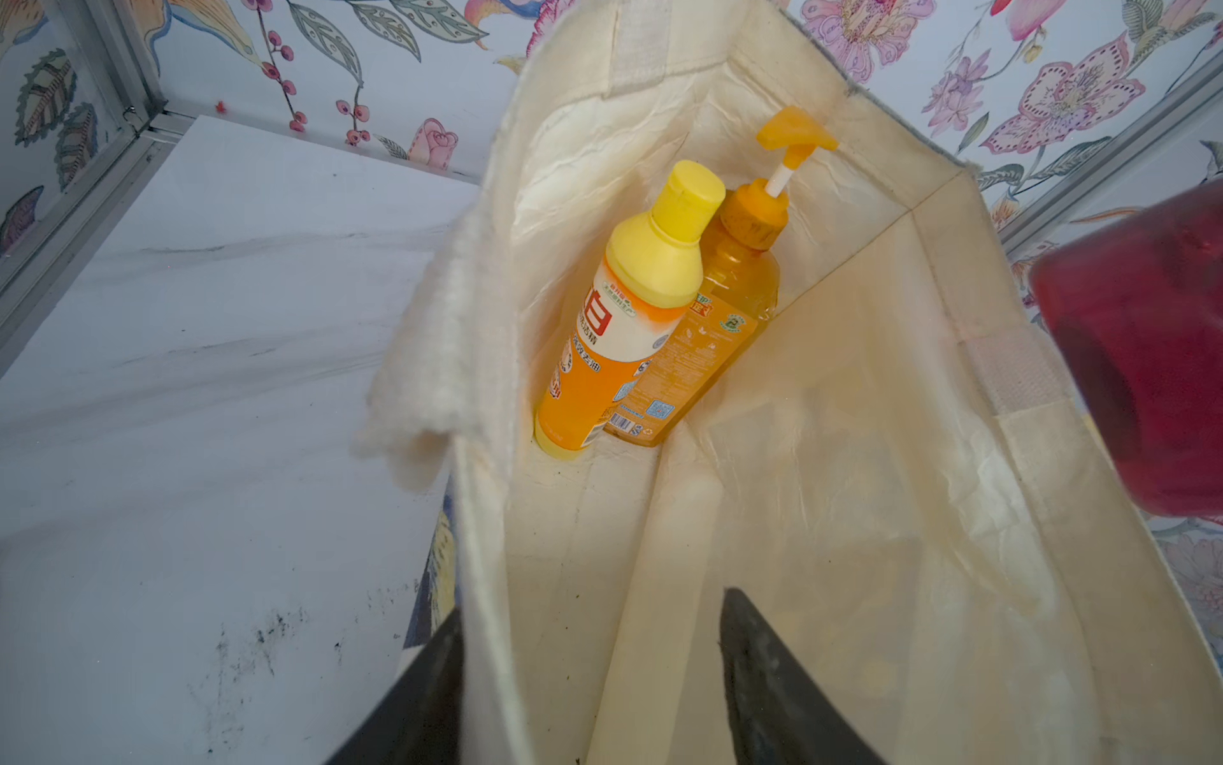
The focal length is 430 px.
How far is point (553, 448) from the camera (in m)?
0.336
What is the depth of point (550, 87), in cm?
13.2
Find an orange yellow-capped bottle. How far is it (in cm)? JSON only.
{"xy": [647, 280], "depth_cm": 20.8}
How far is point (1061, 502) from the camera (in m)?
0.177
